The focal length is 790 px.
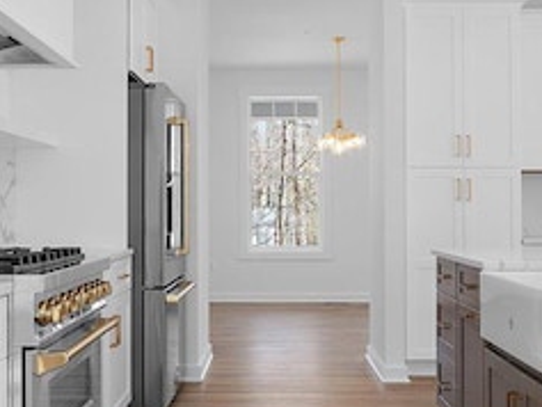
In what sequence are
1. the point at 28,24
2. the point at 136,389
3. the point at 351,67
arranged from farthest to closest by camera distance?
1. the point at 351,67
2. the point at 136,389
3. the point at 28,24

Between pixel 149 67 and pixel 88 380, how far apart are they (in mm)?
2166

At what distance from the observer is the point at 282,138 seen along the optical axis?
31.8 feet

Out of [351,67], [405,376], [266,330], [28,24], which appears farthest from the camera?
[351,67]

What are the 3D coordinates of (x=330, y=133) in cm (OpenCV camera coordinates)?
(69, -81, 934)

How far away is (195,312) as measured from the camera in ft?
16.8

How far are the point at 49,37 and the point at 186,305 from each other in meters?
2.49

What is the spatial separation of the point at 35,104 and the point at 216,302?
5791mm

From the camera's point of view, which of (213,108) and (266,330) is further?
(213,108)

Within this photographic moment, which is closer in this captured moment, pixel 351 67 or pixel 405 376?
pixel 405 376

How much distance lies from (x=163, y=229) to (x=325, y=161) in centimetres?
561

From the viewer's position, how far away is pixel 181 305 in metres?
4.67

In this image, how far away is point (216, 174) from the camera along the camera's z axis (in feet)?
31.4

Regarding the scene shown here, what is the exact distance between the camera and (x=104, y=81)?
407cm

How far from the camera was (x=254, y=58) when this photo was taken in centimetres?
906

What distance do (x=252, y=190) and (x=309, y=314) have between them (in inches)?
73.6

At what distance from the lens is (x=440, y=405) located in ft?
12.7

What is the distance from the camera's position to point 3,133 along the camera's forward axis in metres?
3.17

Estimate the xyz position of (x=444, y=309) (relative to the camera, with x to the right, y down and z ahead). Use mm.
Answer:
(820, 506, 3776)

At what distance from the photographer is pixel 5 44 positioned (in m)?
2.78

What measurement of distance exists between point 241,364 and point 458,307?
2459mm

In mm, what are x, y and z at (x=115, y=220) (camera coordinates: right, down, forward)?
(-795, 90, 4025)
